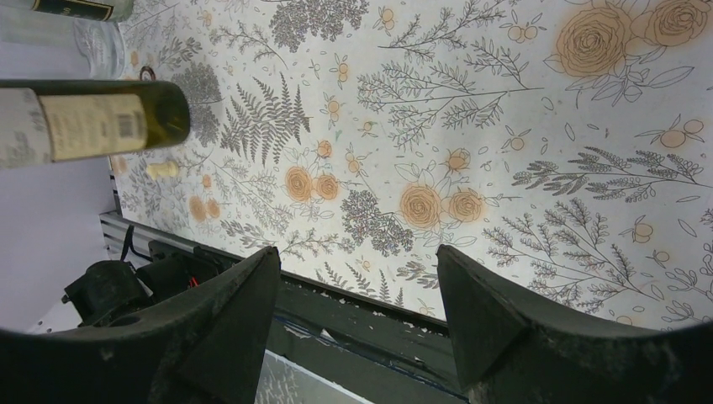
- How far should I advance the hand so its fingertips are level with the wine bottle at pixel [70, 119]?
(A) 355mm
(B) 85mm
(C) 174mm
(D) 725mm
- C
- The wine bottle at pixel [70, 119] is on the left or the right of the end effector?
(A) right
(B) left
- B
